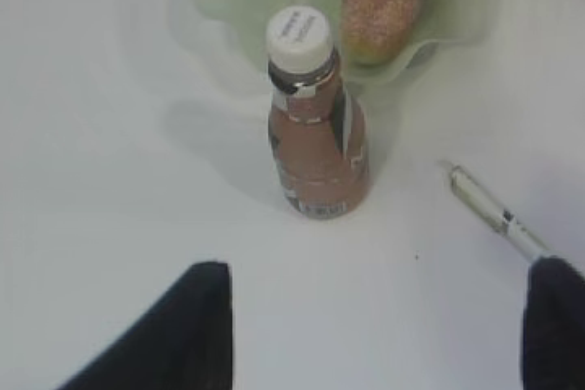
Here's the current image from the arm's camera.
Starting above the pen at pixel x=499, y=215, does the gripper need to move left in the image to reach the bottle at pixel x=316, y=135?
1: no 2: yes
2
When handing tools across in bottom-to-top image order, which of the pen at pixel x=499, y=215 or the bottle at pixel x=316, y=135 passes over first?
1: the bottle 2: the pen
2
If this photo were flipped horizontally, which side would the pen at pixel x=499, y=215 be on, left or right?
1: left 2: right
1
